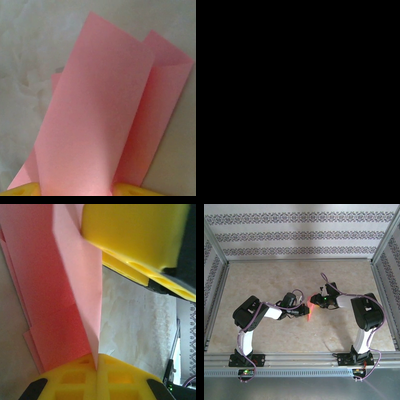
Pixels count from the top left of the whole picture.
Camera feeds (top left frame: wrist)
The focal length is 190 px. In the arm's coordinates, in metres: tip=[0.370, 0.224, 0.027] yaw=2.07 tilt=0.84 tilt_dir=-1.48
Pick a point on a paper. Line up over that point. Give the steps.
Paper: at (91, 122)
Where the gripper would land: (77, 192)
Offset right in the image ≈ 0.003 m
Offset up in the image ≈ 0.034 m
Image right, in the arm's axes = (cos(yaw), sin(yaw)) = (cos(2.07), sin(2.07)) = (-0.479, 0.878)
Image up, in the arm's axes = (-sin(yaw), cos(yaw)) = (-0.878, -0.479)
Move = offset right * image right + offset up * image up = 0.003 * (-0.479, 0.878) + 0.034 * (-0.878, -0.479) = (-0.031, -0.014) m
Target = tip + move = (0.370, 0.224) + (-0.031, -0.014) = (0.339, 0.210) m
Length of the move = sqrt((-0.031)^2 + (-0.014)^2) = 0.034 m
Lined up already (within 0.02 m)? 0.034 >= 0.02, so no
